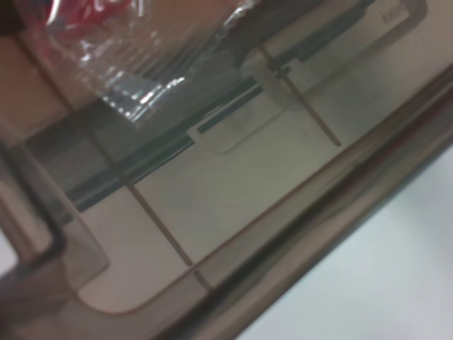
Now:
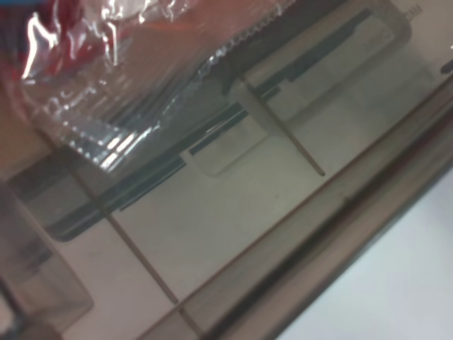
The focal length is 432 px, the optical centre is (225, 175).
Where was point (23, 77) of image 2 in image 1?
[49, 22]
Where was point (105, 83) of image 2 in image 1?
[130, 33]
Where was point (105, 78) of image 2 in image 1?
[131, 29]
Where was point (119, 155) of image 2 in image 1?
[144, 106]
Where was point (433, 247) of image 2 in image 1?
[446, 220]
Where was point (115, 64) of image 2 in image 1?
[139, 14]
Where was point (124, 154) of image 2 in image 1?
[149, 105]
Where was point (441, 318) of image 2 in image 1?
[451, 290]
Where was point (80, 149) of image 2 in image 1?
[105, 98]
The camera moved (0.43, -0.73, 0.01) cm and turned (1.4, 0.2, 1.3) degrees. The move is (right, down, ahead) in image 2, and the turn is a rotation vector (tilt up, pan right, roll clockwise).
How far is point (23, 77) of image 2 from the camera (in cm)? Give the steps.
Same point in image 1: (49, 22)
Lens distortion: small
Without the rotation = (49, 22) rotated by (-1.4, -0.2, -1.3) degrees = (45, 38)
Shift in y = 38 - 77 = -39 px
Pixels from centre = 38 - 175 = -137 px
Depth = (focal length * move down - pixels from centre * move ahead) / shift = (432 * (-0.73) - (-137) * 0.01) / (-39) = (-315.36 - (-1.37)) / (-39) = -313.99 / (-39) = 8.1 cm
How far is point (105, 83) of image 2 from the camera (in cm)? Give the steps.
Same point in image 1: (130, 33)
Lens distortion: small
Without the rotation = (130, 33) rotated by (-1.4, -0.2, -1.3) degrees = (126, 47)
Shift in y = 47 - 83 = -36 px
Pixels from centre = 47 - 175 = -128 px
Depth = (focal length * move down - pixels from centre * move ahead) / shift = (432 * (-0.73) - (-128) * 0.01) / (-36) = (-315.36 - (-1.28)) / (-36) = -314.08 / (-36) = 8.7 cm
